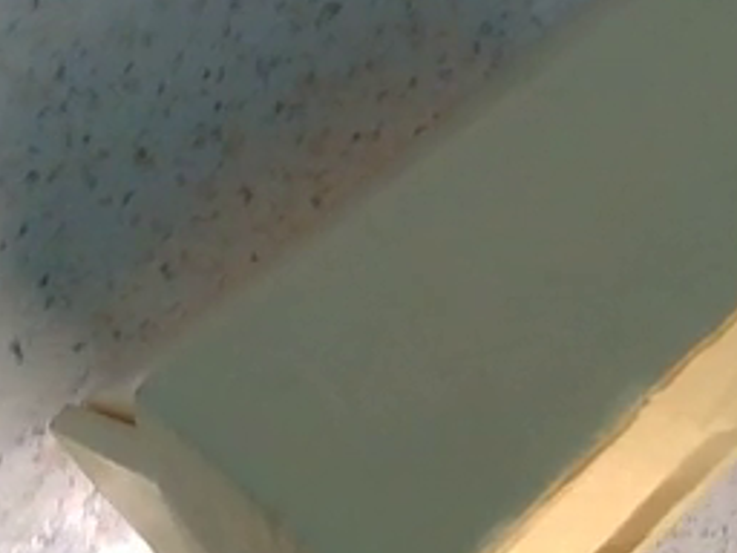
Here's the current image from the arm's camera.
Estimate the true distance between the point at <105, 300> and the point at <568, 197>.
about 14.5 cm

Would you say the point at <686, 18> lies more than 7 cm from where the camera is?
yes

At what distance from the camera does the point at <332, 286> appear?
about 10.3 cm

